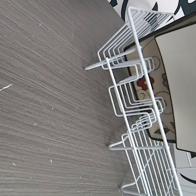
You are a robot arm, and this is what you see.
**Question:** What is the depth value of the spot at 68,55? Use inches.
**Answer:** 13.9 in

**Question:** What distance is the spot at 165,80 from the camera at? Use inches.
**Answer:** 17.1 in

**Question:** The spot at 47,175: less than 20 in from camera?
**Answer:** yes

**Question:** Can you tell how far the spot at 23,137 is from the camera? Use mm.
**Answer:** 238 mm

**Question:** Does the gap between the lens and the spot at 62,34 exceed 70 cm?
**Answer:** no

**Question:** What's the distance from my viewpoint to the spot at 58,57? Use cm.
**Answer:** 32.7 cm

